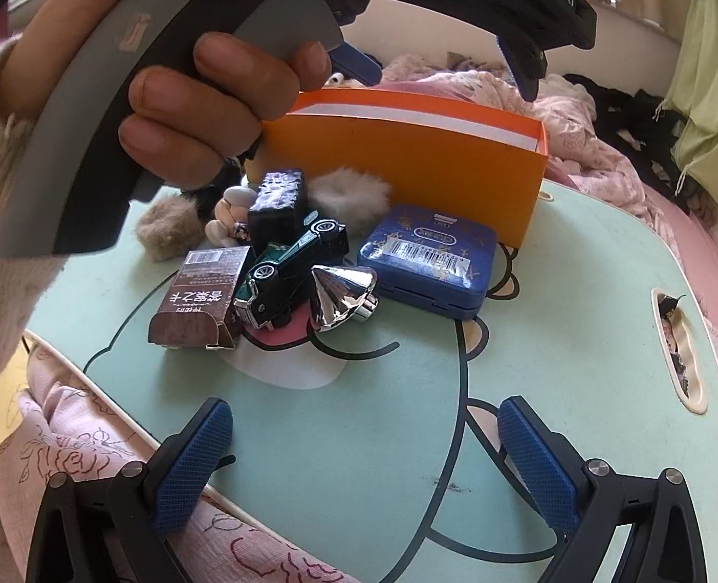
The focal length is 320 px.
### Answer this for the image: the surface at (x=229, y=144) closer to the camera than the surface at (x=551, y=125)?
Yep.

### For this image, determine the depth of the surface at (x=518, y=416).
8.7cm.

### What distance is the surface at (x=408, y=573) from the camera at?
Estimated at 6.8cm.

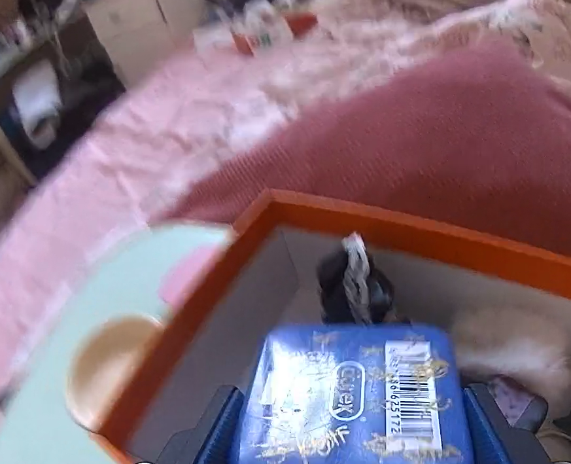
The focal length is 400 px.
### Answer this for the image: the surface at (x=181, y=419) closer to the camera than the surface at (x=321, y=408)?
Nope.

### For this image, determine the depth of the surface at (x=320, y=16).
88.9cm.

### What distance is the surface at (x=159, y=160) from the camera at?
Estimated at 70.7cm.

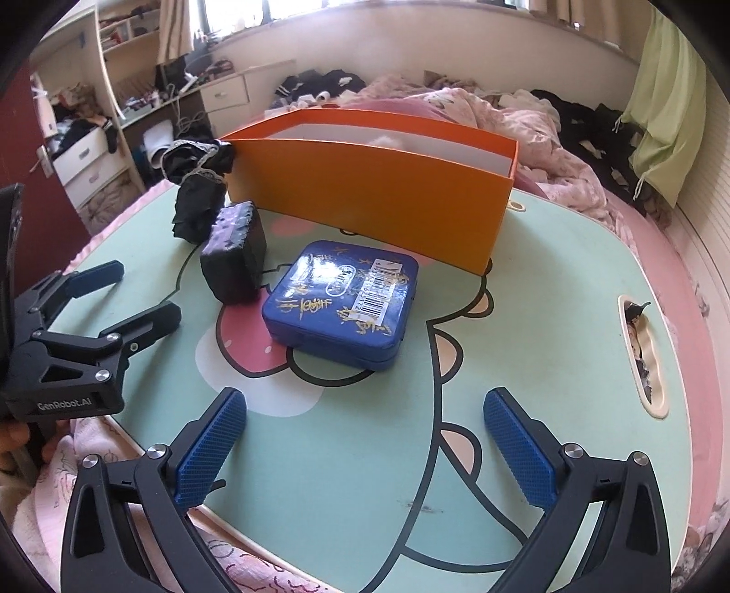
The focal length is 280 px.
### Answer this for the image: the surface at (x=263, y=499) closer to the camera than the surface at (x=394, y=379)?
Yep.

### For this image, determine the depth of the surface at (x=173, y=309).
13.4cm.

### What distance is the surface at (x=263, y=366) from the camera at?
Estimated at 12.6cm.

